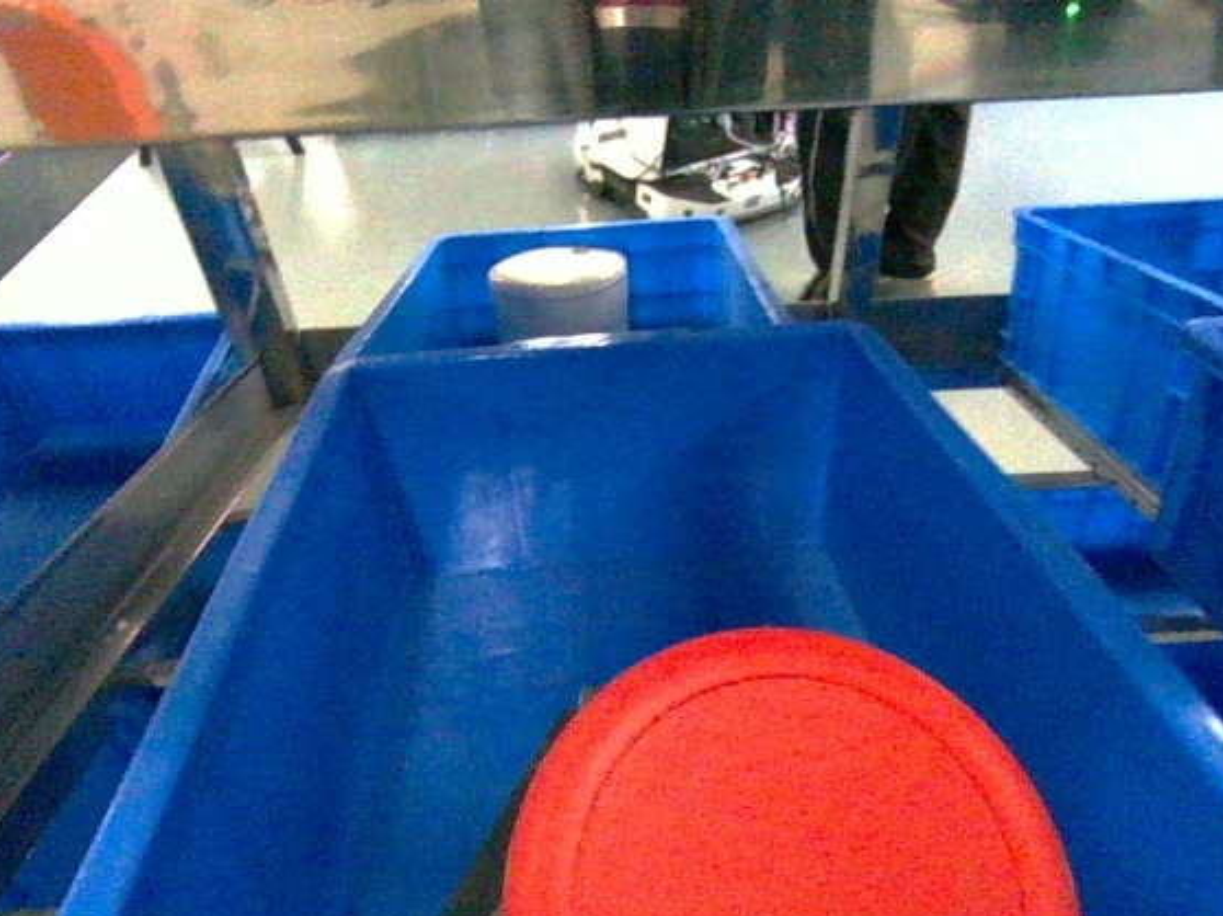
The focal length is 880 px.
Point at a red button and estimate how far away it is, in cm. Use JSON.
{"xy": [792, 844], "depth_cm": 6.1}
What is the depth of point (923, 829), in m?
0.06
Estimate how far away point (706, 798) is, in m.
0.06
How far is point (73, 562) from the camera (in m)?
0.65
